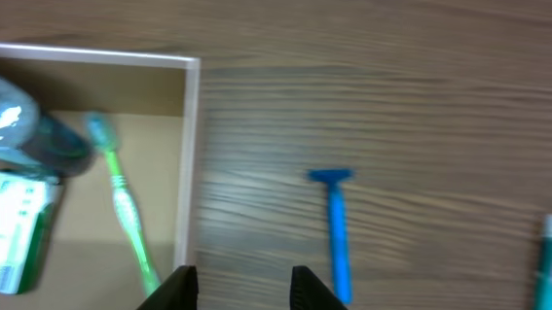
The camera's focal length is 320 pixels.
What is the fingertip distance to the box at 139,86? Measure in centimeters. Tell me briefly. Something like 18.3 centimetres.
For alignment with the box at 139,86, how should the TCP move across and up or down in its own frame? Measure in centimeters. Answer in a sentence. The gripper should go 7.3 centimetres to the left and 3.0 centimetres up.
